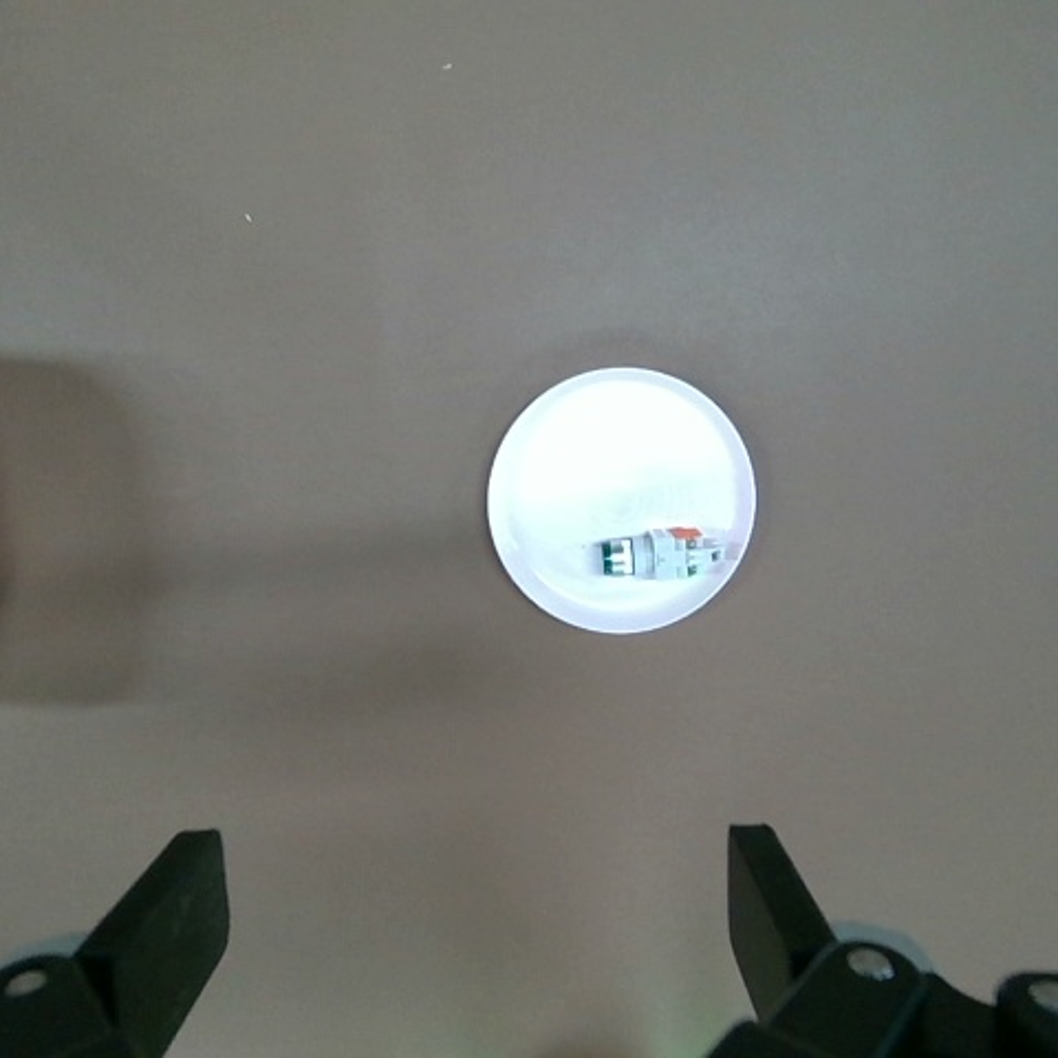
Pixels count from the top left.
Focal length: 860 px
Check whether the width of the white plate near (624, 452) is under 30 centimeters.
yes

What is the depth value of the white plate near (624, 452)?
59.7 centimeters

